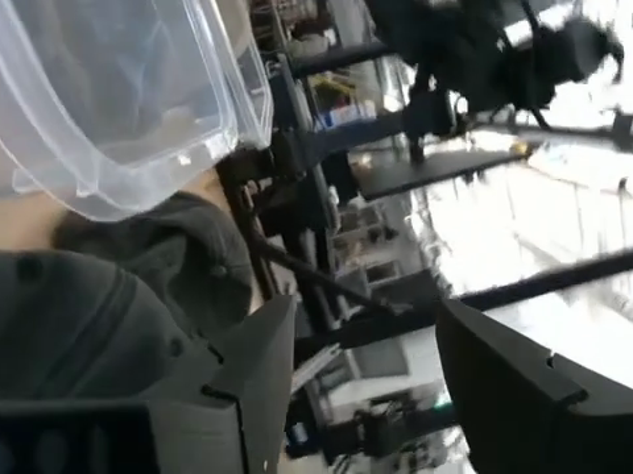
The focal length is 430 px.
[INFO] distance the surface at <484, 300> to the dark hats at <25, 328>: 0.868 m
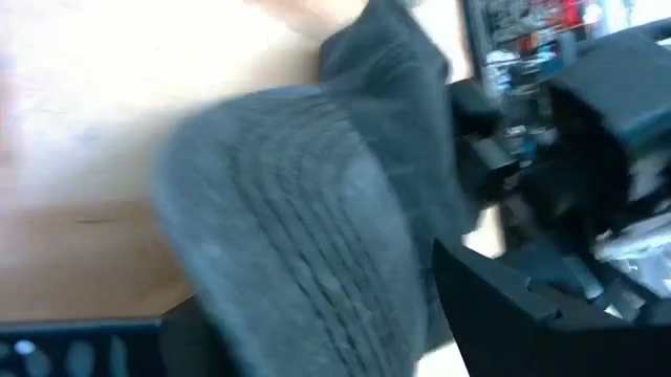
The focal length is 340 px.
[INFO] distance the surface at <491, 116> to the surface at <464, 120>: 0.013 m
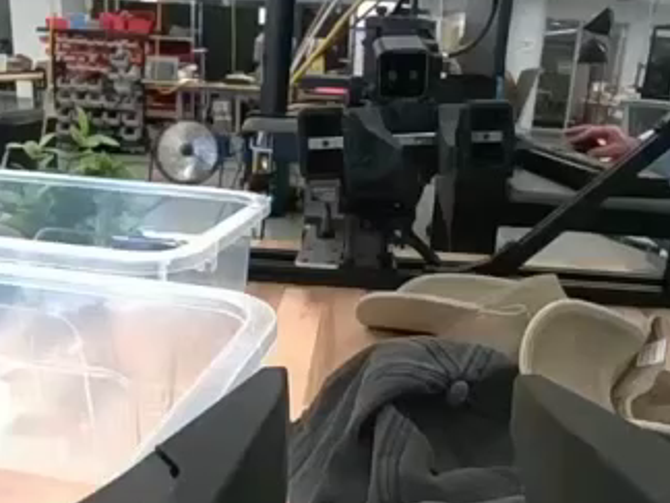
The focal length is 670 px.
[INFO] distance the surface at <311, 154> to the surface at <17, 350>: 0.296 m
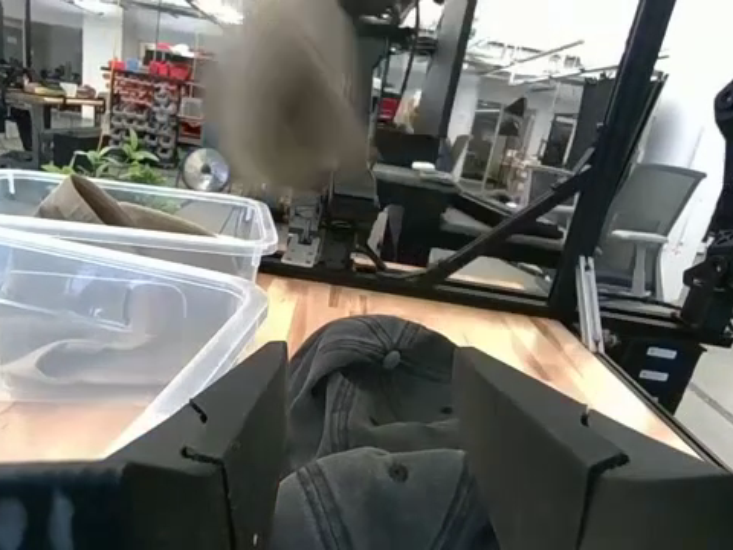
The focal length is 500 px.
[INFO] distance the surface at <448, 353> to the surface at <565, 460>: 0.385 m
